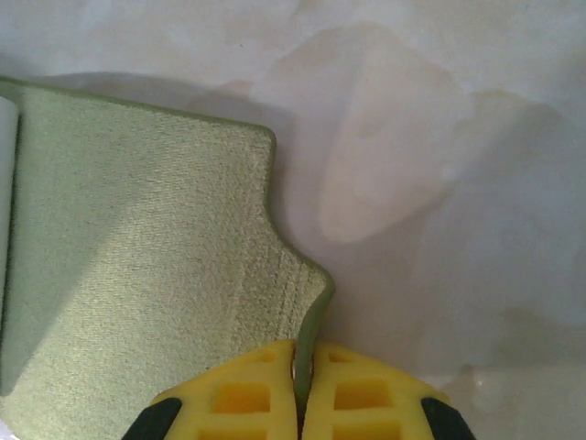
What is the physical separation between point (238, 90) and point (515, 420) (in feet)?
0.339

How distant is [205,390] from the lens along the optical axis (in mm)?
66

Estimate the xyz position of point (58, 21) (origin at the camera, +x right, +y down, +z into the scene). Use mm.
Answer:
(-64, -55, 97)

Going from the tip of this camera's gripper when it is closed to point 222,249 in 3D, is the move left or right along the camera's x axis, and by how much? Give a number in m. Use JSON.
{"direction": "left", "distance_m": 0.018}

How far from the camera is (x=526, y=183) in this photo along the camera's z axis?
0.256 ft

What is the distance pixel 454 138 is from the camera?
0.262 ft

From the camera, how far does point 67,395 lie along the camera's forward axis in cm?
10.7

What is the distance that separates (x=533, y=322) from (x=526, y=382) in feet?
0.048

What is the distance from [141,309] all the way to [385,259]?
0.066m

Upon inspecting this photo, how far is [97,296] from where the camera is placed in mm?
100

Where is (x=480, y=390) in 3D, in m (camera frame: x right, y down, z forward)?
(0.045, 0.040, 0.085)

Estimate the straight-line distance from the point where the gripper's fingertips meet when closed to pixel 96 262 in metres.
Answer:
0.060

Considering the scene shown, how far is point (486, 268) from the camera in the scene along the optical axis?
0.269 ft

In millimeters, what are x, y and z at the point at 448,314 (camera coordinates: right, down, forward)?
(37, 22, 85)

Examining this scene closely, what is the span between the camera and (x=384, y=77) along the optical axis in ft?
0.267

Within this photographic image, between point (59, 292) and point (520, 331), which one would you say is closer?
point (520, 331)

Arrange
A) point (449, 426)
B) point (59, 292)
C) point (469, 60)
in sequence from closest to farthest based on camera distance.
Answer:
1. point (449, 426)
2. point (469, 60)
3. point (59, 292)

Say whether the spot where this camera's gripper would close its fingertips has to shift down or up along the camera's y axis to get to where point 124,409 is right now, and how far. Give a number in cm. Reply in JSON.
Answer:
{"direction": "down", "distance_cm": 1.8}

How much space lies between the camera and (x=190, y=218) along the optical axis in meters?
0.091

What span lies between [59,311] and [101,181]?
0.134 feet

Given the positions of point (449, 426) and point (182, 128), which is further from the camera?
point (182, 128)

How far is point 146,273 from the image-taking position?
0.314 feet

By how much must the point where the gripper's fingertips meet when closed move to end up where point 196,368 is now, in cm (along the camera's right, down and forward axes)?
(-2.7, 0.4, 0.3)

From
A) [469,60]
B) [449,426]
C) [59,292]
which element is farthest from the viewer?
[59,292]

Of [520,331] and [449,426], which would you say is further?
[520,331]
